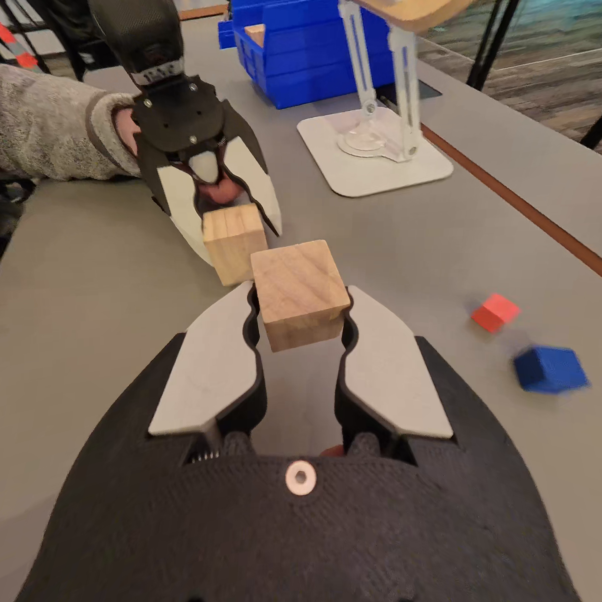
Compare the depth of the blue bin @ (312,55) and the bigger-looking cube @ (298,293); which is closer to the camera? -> bigger-looking cube
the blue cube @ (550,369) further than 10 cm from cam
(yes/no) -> yes
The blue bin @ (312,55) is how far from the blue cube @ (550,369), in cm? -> 54
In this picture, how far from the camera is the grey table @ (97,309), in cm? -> 25
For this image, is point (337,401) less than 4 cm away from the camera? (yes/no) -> no
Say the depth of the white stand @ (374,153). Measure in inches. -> 14
